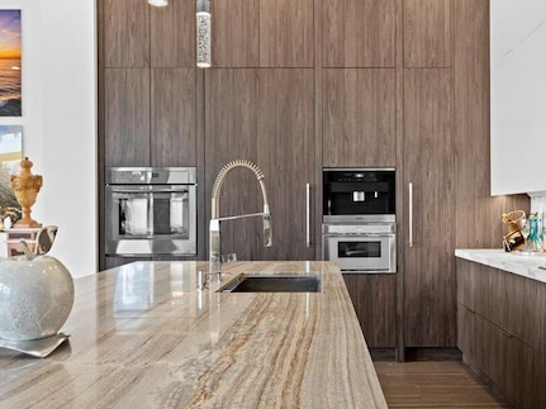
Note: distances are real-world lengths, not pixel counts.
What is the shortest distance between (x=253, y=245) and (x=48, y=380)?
11.2ft

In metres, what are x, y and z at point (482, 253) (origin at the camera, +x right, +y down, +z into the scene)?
(1.40, 0.33, 3.80)

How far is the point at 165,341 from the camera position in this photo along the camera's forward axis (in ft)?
3.99

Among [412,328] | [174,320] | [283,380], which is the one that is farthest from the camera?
[412,328]

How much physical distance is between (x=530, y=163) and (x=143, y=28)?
9.65 ft

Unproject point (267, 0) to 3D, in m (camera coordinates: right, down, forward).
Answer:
(-0.03, -1.54, 4.42)

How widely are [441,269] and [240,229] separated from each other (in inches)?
60.3

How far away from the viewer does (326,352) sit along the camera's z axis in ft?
3.59

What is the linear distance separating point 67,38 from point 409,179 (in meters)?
2.75

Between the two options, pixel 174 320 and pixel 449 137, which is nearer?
pixel 174 320

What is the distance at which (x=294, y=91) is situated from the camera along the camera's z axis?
438cm

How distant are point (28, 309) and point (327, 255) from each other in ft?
11.0

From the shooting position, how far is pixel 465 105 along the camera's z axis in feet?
14.1

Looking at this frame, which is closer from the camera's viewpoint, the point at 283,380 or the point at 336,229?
the point at 283,380

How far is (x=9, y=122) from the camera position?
5174 millimetres

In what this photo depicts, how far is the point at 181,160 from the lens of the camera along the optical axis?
444 centimetres

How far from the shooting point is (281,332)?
1293 mm

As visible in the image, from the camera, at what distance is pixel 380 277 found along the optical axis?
14.1 feet

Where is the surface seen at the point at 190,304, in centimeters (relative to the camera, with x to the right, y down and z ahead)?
(-24, 29, 174)

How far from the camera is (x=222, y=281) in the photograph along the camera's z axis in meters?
2.26

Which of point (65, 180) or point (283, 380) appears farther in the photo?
point (65, 180)

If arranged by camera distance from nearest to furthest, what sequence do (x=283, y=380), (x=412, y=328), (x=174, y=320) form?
(x=283, y=380)
(x=174, y=320)
(x=412, y=328)

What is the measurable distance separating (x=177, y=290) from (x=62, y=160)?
2.80 metres
